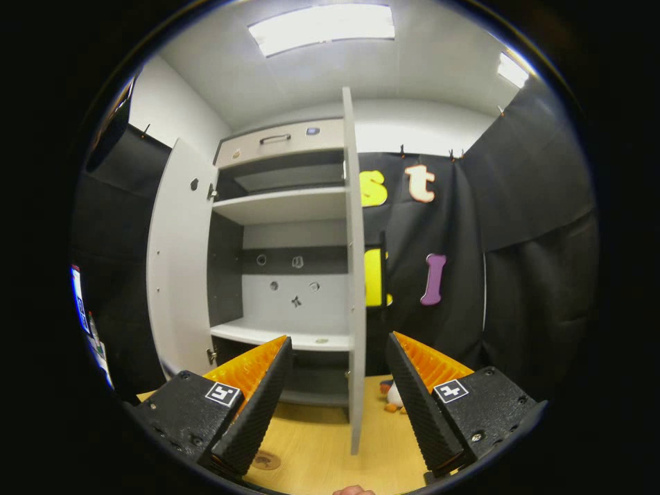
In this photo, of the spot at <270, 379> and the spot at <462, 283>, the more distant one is the spot at <462, 283>.
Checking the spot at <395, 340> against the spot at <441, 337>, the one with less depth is the spot at <395, 340>.
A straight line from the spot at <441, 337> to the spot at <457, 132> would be 181cm long.
